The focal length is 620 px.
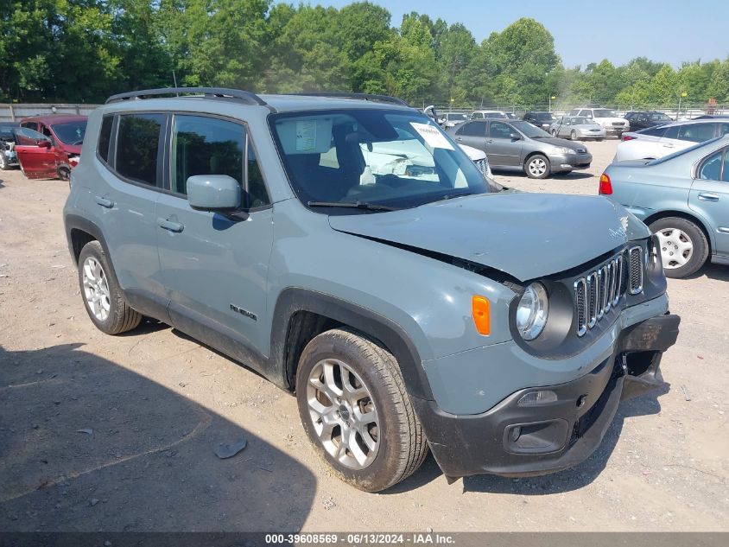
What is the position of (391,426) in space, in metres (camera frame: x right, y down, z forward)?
(0.13, 0.71, 2.92)

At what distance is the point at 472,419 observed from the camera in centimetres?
267

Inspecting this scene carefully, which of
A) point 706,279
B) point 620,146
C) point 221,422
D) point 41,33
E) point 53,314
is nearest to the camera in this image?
point 221,422

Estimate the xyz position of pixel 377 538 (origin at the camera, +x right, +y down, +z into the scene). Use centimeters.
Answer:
(6, 125, 294)

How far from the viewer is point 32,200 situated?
42.8ft

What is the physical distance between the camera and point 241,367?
4718 millimetres

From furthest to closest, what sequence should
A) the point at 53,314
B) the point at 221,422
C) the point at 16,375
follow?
1. the point at 53,314
2. the point at 16,375
3. the point at 221,422

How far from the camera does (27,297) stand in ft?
21.3

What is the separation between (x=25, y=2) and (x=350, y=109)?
4548 cm

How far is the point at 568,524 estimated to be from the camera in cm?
302

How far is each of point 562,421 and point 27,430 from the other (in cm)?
320

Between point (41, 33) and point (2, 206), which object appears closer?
point (2, 206)

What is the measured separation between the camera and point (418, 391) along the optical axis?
9.11 ft

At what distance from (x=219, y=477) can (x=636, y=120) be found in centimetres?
4089

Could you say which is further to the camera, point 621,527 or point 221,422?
point 221,422

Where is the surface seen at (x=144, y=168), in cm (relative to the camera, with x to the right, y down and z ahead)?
(-159, -76, 452)

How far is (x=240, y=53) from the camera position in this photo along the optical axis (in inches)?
2106

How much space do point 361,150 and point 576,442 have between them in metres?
2.07

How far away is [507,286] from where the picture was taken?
2664 mm

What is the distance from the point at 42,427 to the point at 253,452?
1.41m

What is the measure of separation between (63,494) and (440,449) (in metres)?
2.01

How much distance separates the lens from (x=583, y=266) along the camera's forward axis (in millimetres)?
2969

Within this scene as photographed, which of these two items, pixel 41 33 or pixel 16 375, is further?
pixel 41 33
